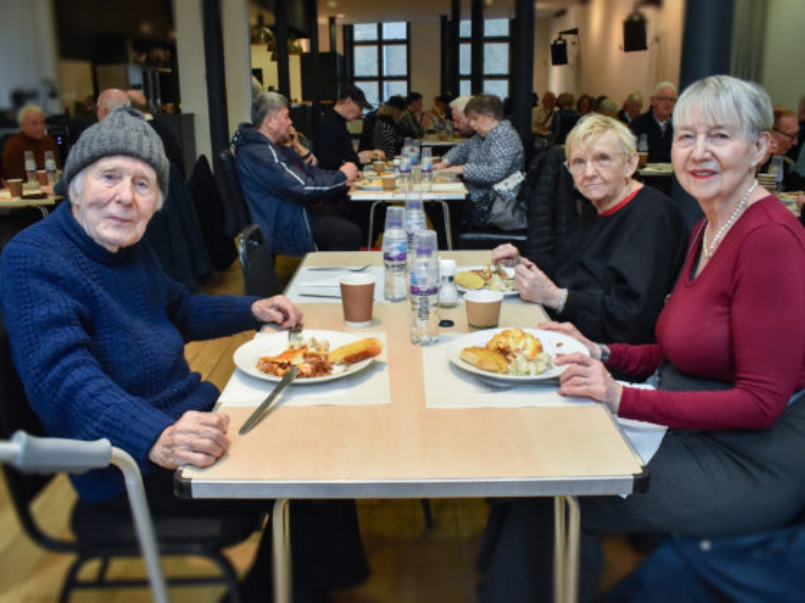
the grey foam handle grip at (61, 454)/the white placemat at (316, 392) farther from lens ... The white placemat.
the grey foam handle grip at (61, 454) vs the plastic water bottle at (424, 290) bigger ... The plastic water bottle.
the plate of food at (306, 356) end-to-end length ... 0.3 metres.
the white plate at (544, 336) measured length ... 0.3 metres.
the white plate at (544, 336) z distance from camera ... 2.3 metres.
